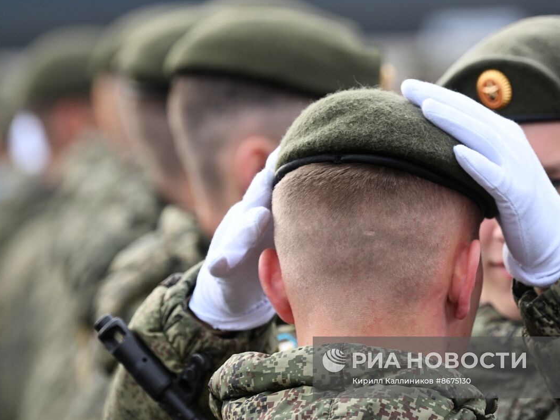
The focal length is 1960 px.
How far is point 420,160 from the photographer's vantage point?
3340mm

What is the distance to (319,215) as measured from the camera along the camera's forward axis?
3.37m

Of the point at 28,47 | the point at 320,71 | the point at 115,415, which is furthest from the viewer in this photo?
the point at 28,47

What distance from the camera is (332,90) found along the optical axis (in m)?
6.20

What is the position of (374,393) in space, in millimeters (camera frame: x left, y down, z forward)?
(-150, 292, 3114)

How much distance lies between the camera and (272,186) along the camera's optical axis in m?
3.76

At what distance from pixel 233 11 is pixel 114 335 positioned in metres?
3.05

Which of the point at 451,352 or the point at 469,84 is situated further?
the point at 469,84

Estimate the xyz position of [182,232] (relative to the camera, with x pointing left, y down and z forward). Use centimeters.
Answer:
(35, 8, 691)

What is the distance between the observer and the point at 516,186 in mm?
3355

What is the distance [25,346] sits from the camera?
507 inches

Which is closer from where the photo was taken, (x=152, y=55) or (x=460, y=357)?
(x=460, y=357)

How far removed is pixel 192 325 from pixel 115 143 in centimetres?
823

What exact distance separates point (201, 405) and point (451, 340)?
937mm

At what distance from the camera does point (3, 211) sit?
49.8ft

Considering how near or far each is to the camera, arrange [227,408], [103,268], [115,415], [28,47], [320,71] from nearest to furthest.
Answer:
[227,408] < [115,415] < [320,71] < [103,268] < [28,47]

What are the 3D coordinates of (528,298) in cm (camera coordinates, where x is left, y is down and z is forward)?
(-45, 16, 354)

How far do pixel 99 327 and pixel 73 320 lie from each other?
583 cm

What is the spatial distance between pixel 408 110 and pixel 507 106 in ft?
3.92

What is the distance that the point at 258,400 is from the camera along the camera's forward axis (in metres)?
3.21

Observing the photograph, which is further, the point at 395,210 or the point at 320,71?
the point at 320,71

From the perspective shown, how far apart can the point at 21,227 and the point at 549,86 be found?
10309mm

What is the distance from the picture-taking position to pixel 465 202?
3458 millimetres
